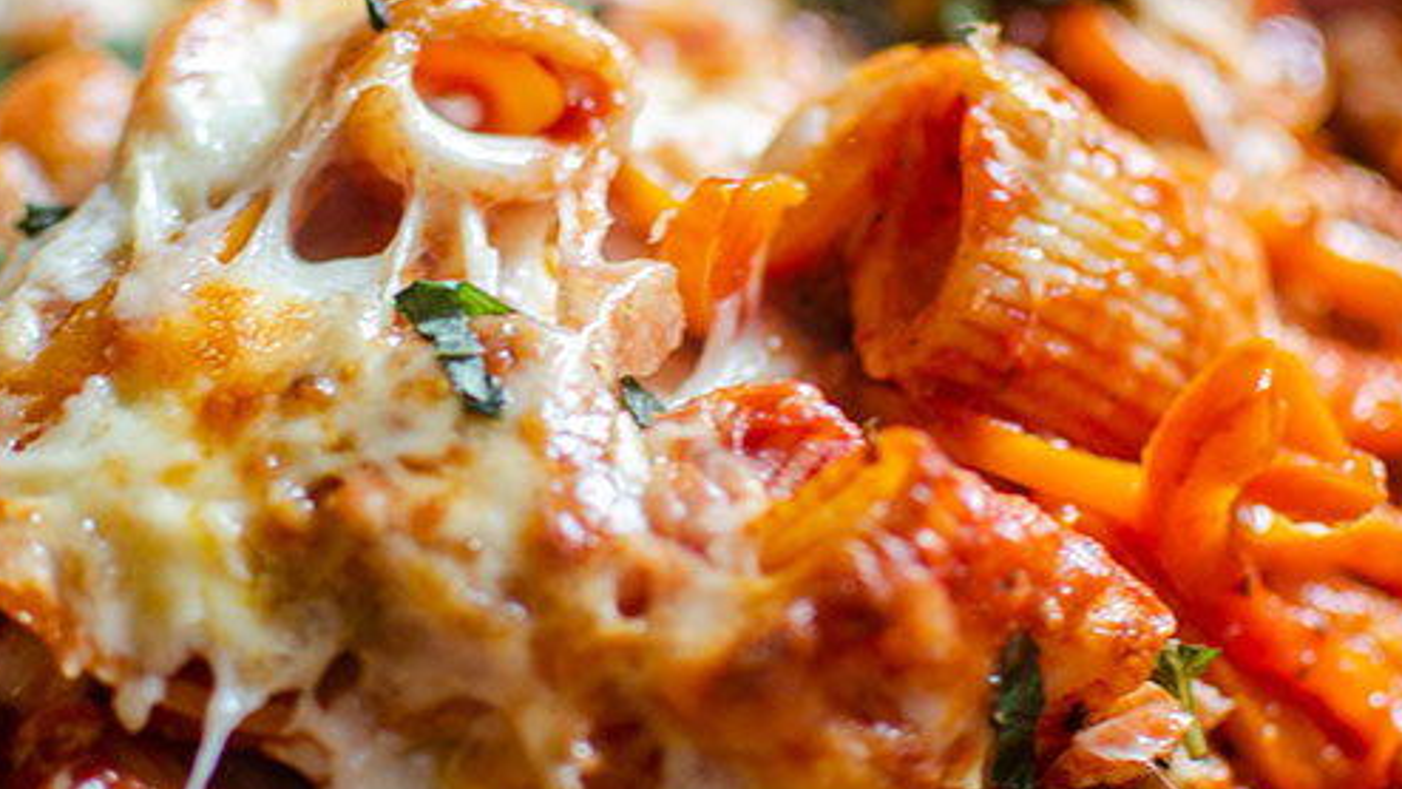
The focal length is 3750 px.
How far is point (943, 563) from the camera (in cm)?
24.7
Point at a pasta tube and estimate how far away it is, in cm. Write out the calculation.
Pixel: (1011, 242)
Endpoints: (801, 117), (1210, 356)
Span in the image = √((1210 − 801)² + (356 − 117)²) = 474 px
Physical span ≈ 3.5 cm
Distance = focal length × physical span / span in the image = 3750 × 3.5 / 474 = 27.7 cm
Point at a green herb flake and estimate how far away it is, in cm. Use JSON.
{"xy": [1014, 742], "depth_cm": 25.8}
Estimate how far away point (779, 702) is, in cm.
24.3
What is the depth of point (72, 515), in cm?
25.1
